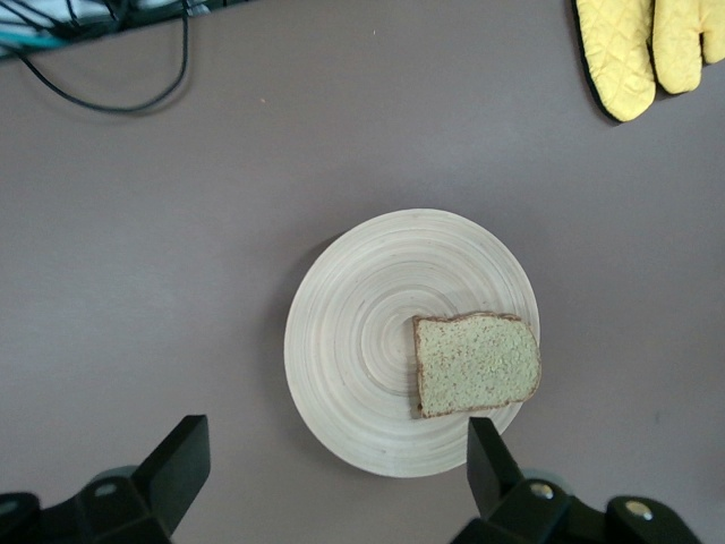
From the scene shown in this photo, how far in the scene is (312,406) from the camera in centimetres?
47.0

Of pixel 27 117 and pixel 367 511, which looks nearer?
pixel 27 117

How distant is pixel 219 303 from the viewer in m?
0.478

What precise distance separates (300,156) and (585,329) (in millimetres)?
438

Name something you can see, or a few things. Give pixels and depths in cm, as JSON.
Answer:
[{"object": "plate", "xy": [351, 340], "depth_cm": 49.8}, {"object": "toast", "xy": [476, 364], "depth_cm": 51.0}]

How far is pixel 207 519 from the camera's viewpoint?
48.0 cm

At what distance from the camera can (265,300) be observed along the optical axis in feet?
1.612

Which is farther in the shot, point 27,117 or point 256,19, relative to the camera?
point 256,19

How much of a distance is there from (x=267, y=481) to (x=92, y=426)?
19.4 centimetres

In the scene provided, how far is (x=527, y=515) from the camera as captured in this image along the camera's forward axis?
0.095 metres

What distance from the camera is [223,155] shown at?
47.3 centimetres

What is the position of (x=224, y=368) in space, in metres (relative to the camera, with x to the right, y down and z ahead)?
(-0.155, 0.101, 0.481)

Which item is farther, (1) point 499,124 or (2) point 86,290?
(1) point 499,124

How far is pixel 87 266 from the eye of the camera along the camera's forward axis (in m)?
0.443

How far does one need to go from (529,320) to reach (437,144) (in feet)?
0.788

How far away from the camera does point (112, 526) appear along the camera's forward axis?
8.7 centimetres

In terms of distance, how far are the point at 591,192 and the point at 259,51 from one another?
45.7cm

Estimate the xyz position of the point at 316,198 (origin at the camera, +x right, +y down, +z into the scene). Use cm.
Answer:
(-5.6, -8.9, 50.2)
